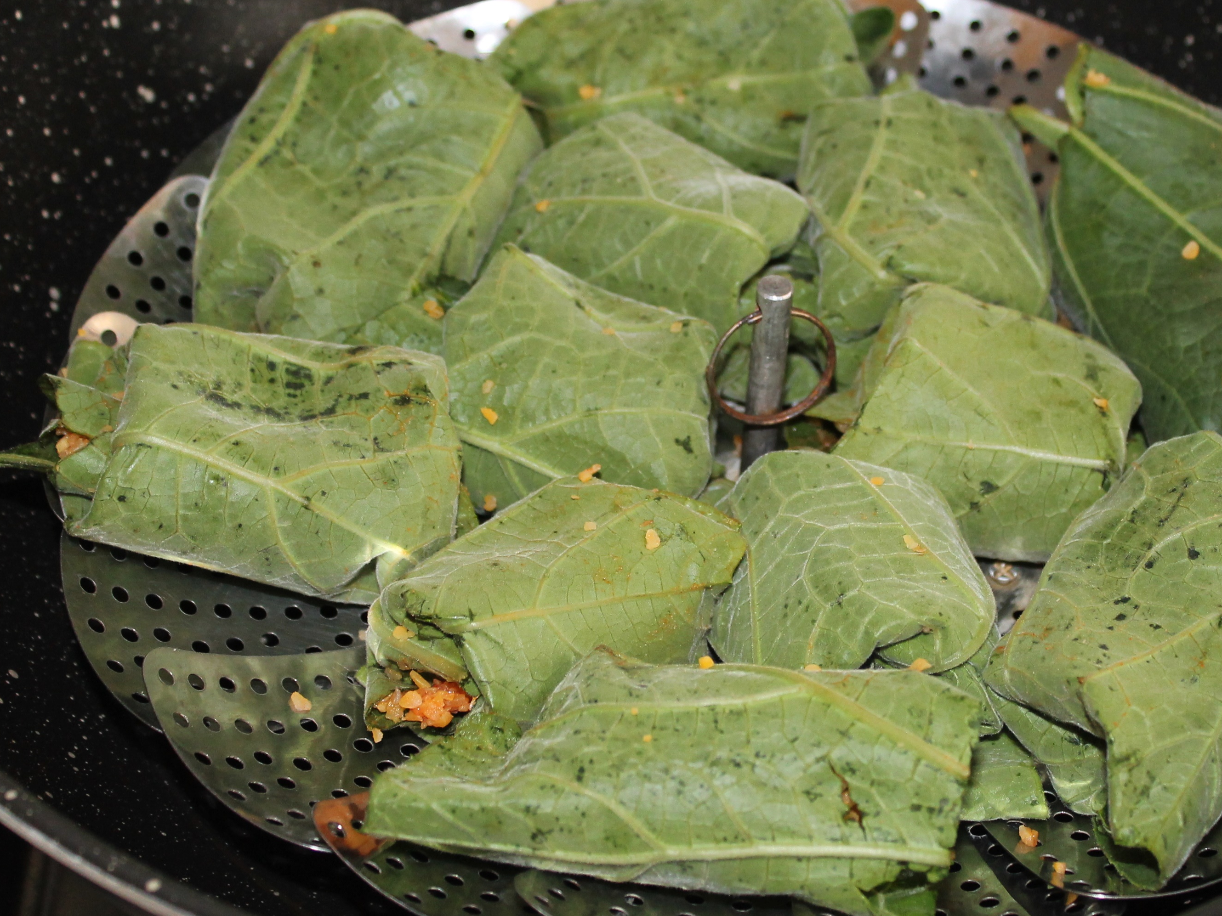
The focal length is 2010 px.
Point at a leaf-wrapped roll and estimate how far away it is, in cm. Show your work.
Pixel: (713, 783)
Edges: (371, 795), (966, 777)
Size in pixels = √((966 − 371)² + (795 − 777)²) = 595 px
True size ≈ 9.0 cm
Distance from the camera = focal length × true size ÷ size in pixels = 2010 × 9.0 ÷ 595 = 30.4 cm
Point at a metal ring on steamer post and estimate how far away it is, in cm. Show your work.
Pixel: (787, 411)
Edges: (707, 395), (835, 352)
Size in pixels = √((835 − 707)² + (395 − 352)²) = 135 px
True size ≈ 2.4 cm
Distance from the camera = focal length × true size ÷ size in pixels = 2010 × 2.4 ÷ 135 = 35.7 cm
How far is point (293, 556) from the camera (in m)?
0.328
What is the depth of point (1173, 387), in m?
0.361
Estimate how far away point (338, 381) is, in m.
0.339
